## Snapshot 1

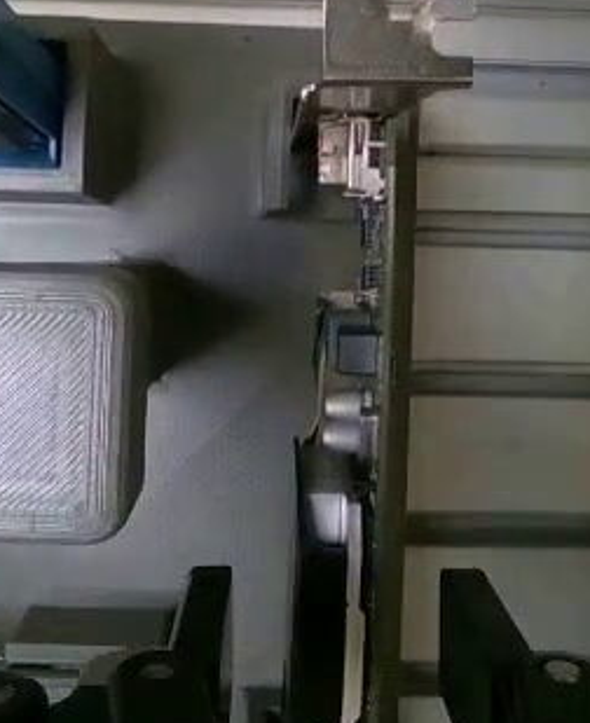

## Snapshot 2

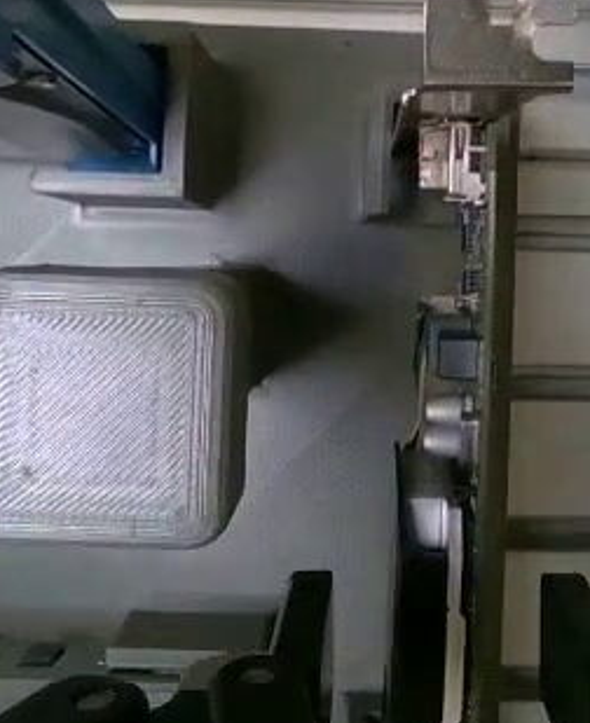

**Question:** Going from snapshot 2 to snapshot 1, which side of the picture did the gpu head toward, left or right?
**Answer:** Left.

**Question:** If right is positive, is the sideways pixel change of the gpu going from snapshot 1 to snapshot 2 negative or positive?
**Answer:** Positive.

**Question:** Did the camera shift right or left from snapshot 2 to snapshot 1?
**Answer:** Right.

